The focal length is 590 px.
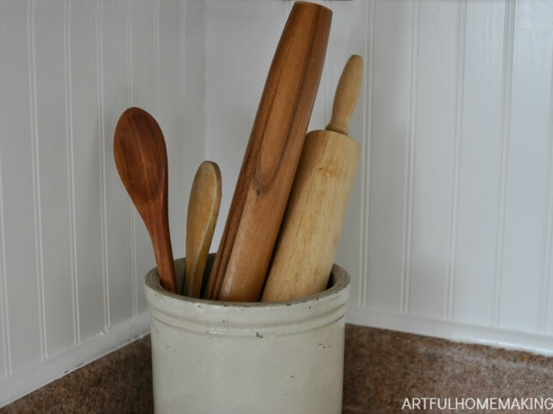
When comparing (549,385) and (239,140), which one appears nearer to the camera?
(549,385)

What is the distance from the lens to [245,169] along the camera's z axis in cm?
47

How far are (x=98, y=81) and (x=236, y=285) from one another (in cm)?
21

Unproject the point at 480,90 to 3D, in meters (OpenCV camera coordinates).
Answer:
(0.19, -0.11, 0.54)

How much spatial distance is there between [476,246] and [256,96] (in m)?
0.27

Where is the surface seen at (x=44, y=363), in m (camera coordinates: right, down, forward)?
(-0.18, 0.12, 0.47)

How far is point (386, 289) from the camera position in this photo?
60cm

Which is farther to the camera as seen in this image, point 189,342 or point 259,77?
point 259,77

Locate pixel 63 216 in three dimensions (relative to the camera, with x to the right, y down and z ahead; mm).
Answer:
(-172, 7, 480)

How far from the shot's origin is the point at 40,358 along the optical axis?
466 mm

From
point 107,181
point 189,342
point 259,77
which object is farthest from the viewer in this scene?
point 259,77

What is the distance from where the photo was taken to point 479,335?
0.56 meters

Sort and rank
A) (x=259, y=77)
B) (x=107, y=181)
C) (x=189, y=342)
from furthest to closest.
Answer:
(x=259, y=77), (x=107, y=181), (x=189, y=342)

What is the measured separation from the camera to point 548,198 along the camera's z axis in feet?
1.72

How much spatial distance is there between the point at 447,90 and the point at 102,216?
33 centimetres

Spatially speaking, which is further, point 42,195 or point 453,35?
point 453,35

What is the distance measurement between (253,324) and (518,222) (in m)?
0.27

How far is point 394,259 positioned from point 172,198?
0.77 feet

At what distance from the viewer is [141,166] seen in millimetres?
473

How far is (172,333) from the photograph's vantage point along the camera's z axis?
17.6 inches

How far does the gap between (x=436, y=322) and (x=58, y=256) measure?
353mm

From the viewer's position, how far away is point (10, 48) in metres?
0.42

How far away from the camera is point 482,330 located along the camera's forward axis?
0.56 metres
